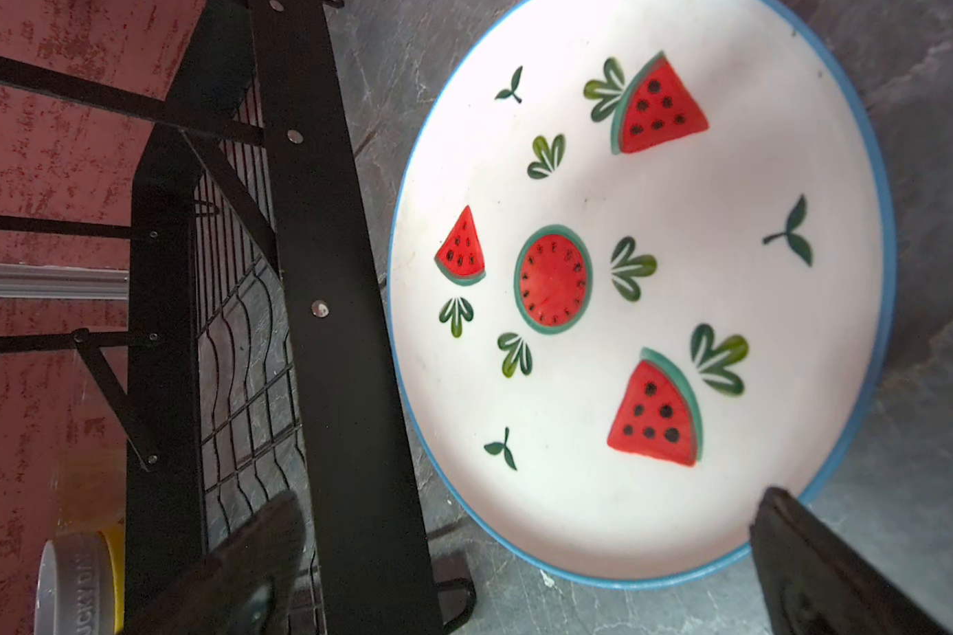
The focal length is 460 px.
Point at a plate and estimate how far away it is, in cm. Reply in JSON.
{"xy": [642, 266], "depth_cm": 16.4}
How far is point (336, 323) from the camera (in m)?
0.23
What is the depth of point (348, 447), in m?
0.20
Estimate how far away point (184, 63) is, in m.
0.36
